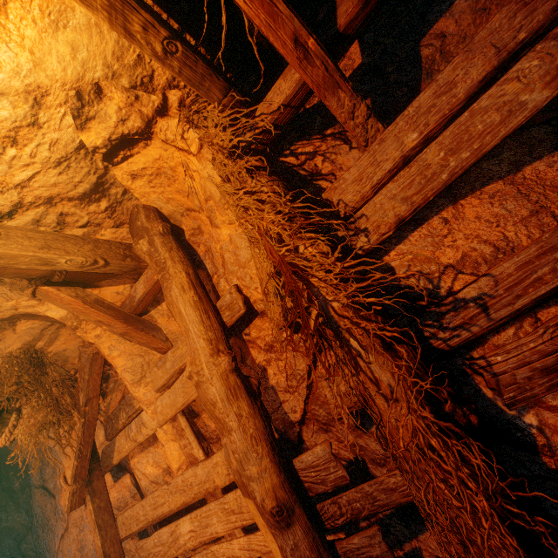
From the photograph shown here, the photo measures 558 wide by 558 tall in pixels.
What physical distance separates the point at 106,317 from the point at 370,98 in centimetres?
291

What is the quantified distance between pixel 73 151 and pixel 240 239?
133 cm

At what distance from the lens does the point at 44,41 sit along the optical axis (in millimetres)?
1484

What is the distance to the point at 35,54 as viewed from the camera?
4.89ft

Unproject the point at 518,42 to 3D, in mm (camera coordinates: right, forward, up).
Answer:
(1148, 1339, 1136)

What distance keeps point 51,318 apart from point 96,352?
64cm

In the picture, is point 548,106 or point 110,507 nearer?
point 548,106

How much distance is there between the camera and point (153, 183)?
2465 millimetres

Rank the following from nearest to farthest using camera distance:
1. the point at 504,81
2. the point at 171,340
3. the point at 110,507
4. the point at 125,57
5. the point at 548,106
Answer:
the point at 504,81
the point at 548,106
the point at 125,57
the point at 171,340
the point at 110,507

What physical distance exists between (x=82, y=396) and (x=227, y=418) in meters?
2.00

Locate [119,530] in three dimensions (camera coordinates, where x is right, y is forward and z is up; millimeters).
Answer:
(-1717, 3010, -2713)

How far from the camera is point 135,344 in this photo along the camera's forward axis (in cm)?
285

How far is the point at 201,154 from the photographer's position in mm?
2045

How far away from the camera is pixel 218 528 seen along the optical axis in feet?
7.35

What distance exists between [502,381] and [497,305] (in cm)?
36

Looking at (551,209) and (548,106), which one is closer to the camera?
(551,209)

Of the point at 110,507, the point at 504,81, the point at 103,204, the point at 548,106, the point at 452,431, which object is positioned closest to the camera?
the point at 452,431

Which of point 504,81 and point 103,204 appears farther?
point 103,204

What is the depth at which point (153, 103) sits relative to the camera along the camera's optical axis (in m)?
2.03

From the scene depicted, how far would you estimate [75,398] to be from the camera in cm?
291

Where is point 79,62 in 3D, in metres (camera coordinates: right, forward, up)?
(-1.17, 1.64, 1.27)

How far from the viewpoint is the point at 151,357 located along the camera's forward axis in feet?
9.39

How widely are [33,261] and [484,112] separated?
297cm
